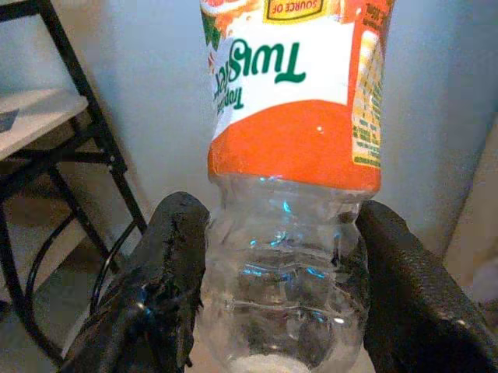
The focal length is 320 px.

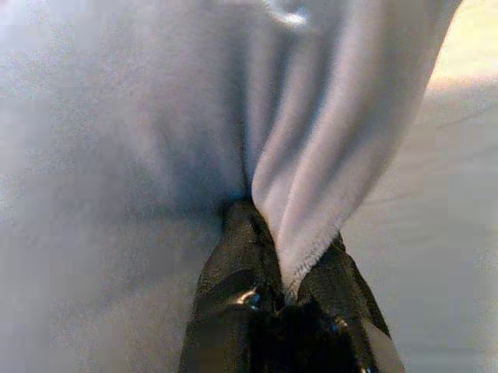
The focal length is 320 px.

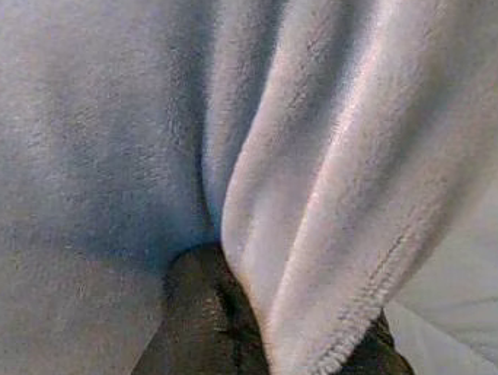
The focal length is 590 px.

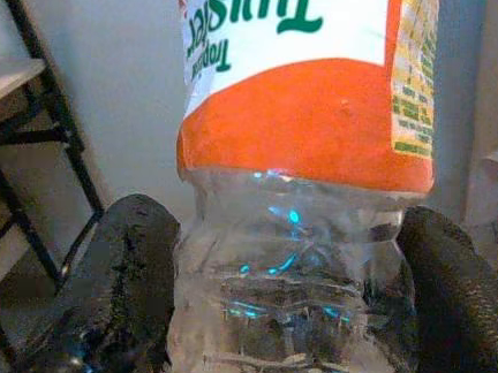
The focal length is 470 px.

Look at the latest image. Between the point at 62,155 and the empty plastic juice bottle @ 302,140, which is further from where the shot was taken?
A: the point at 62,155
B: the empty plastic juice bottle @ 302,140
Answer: A
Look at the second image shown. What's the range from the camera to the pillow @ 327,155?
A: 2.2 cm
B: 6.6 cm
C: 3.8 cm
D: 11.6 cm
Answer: B
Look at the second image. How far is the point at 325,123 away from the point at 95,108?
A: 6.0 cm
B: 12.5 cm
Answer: A
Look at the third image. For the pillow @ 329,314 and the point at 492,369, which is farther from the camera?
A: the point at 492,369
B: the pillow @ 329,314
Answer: A
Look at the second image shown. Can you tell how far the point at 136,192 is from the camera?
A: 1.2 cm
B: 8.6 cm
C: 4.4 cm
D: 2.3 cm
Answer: B
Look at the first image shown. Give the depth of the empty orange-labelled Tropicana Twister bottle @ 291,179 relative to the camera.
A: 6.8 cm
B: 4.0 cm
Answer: A
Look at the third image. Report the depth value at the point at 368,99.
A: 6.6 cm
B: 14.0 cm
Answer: A
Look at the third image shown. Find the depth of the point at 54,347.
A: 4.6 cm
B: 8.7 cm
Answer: B
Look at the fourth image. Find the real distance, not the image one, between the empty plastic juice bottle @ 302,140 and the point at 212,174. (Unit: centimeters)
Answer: 1.6 cm
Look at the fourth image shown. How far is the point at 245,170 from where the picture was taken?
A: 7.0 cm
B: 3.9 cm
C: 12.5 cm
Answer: A
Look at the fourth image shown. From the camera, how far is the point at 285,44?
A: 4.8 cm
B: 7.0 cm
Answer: B
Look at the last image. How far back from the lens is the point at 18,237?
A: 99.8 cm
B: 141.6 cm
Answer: A
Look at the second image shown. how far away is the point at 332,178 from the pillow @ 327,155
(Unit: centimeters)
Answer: 0.5 cm
